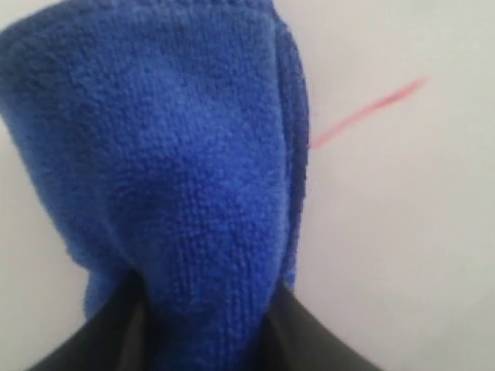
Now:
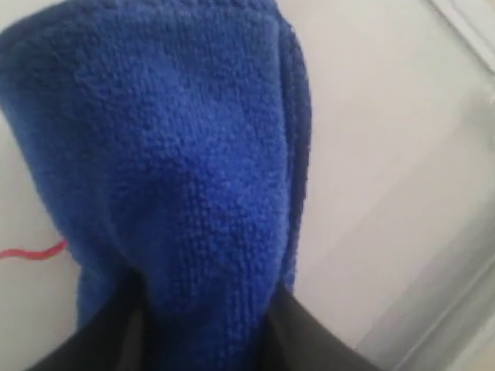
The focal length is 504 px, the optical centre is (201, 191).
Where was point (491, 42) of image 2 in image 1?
out of view
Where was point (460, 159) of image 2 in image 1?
out of view
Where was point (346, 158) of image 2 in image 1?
out of view
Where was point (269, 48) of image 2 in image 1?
moved
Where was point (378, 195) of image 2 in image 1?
out of view
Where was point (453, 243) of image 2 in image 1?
out of view
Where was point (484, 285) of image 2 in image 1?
out of view
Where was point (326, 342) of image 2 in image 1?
on the gripper
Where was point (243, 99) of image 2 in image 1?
moved
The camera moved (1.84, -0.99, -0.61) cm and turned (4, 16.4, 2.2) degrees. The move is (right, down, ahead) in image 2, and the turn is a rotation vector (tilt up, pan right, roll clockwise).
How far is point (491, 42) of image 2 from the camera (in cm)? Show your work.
Same point in image 1: out of view, so can't triangulate
Depth: about 17.3 cm
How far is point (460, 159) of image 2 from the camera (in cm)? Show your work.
Same point in image 1: out of view, so can't triangulate
Depth: about 16.8 cm
